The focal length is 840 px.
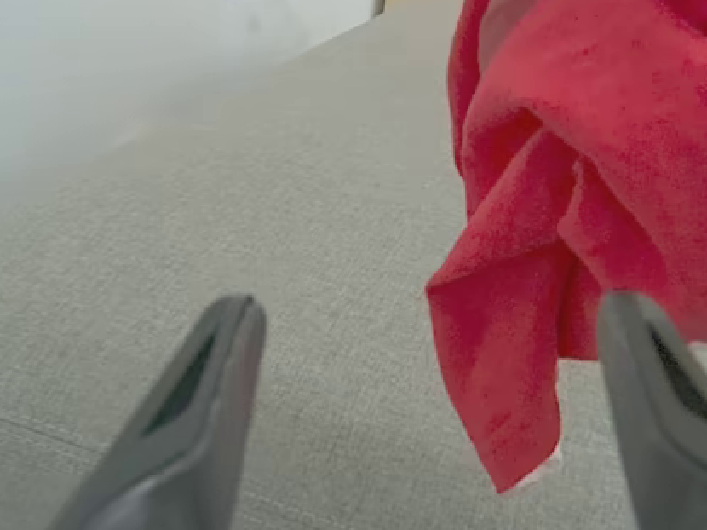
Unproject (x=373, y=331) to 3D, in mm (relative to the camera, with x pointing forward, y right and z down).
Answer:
(414, 11, 33)

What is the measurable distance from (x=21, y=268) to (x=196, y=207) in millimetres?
102

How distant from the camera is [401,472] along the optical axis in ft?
1.16

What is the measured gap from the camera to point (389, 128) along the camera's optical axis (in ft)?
2.06

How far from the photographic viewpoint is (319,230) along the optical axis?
18.92 inches

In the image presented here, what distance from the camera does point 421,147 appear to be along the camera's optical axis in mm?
599

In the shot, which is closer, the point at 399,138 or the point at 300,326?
the point at 300,326

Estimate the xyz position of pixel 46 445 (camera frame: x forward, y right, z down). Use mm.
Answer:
(373, -133, 79)

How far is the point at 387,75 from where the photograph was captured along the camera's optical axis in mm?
755

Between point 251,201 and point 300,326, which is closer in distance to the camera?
point 300,326

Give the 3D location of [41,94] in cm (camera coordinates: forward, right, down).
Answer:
(83.3, -30.4, -16.8)

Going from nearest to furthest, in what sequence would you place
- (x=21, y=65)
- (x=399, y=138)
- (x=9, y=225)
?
(x=9, y=225), (x=399, y=138), (x=21, y=65)

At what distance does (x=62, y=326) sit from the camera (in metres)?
0.41

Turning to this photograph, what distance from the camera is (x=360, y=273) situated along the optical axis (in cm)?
45.1

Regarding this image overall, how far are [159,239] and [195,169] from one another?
0.281 ft

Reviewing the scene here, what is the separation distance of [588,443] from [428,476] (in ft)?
0.25

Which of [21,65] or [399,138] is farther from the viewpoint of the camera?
[21,65]

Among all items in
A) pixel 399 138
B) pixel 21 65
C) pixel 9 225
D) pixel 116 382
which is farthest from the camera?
pixel 21 65

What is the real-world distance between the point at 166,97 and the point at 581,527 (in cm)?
82.0

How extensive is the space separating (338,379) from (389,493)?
0.06m

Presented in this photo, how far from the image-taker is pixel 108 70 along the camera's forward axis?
91.6 cm

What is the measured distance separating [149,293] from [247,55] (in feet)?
2.65

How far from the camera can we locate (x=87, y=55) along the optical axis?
2.880ft
